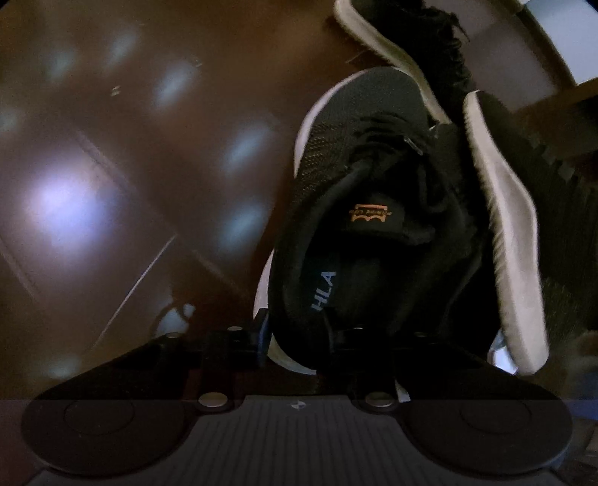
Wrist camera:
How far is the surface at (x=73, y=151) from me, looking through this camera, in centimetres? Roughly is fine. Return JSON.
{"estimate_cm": 14}

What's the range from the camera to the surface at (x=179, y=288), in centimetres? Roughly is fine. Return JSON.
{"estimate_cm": 17}

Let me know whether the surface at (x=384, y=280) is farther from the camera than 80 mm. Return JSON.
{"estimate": true}

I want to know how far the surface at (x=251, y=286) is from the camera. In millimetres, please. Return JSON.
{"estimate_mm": 183}

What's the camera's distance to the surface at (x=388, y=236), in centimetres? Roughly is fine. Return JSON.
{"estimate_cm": 14}

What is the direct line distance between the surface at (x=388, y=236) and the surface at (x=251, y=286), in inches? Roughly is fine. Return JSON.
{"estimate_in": 4}

